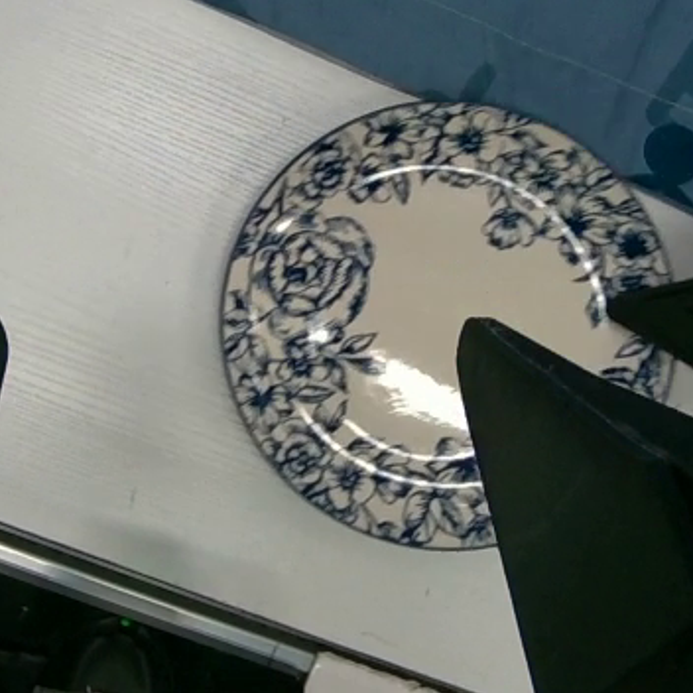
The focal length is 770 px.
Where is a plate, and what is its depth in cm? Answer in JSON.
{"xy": [432, 217], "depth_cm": 39.0}
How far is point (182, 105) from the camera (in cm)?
38.6
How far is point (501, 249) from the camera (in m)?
0.388
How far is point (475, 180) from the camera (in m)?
0.388
